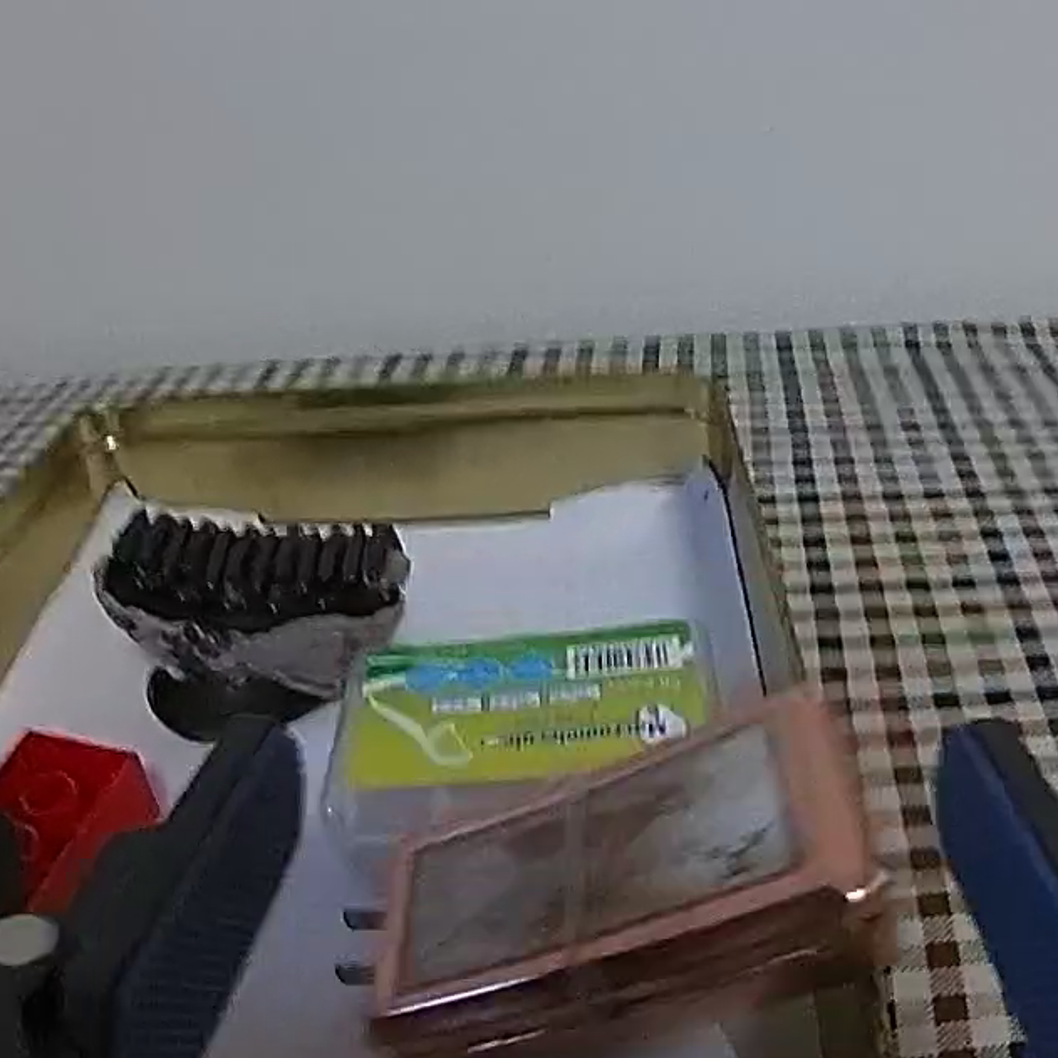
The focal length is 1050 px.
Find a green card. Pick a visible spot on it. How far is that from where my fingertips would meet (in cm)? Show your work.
Where the fingertips would meet: pixel (611, 731), depth ≈ 12.9 cm
Green card: pixel (532, 706), depth ≈ 19.5 cm
Forward = object depth - fingertip depth = 19.5 - 12.9 = 6.6 cm
Right of the fingertips ≈ -1.5 cm
Down from the fingertips ≈ 1.4 cm
Distance = sqrt(forward^2 + right^2 + down^2) = sqrt(6.6^2 + (-1.5)^2 + 1.4^2) = 6.9 cm
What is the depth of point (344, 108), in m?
0.389
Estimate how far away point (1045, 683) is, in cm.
23.7
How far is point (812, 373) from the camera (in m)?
0.399
